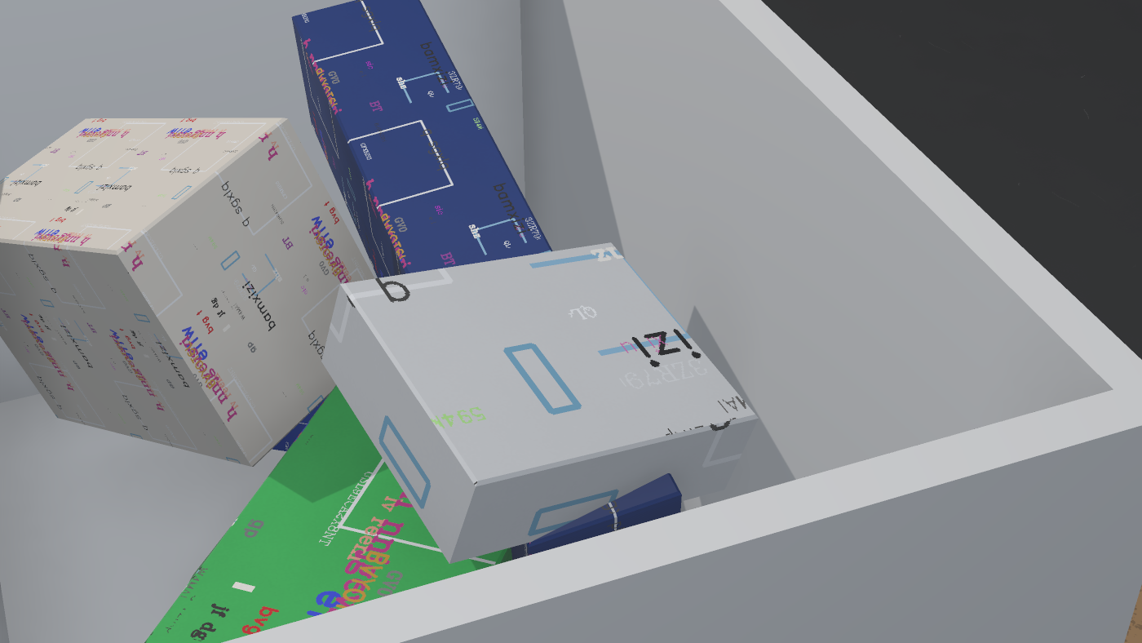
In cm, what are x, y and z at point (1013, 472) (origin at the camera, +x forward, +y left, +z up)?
(31.4, -8.5, -2.9)

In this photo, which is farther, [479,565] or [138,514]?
[138,514]

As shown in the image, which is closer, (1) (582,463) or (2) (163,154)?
(1) (582,463)

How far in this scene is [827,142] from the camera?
423 mm

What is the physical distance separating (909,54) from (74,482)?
50.7 cm

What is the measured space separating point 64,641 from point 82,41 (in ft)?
0.70

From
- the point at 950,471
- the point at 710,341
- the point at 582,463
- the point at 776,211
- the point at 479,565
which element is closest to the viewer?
the point at 950,471

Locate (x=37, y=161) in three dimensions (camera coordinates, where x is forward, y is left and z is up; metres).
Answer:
(0.509, 0.166, 0.050)

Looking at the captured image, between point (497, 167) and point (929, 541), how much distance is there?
19.8 centimetres

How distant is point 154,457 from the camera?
0.64 m

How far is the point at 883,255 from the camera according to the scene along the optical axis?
40.8cm

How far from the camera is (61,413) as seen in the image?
52.3 centimetres

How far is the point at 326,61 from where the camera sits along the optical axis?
50.0cm

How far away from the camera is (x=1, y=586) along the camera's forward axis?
1.909 feet

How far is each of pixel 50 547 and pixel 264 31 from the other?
0.21 m

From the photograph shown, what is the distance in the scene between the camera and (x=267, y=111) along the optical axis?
63.0 cm

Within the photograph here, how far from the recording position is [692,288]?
537 mm
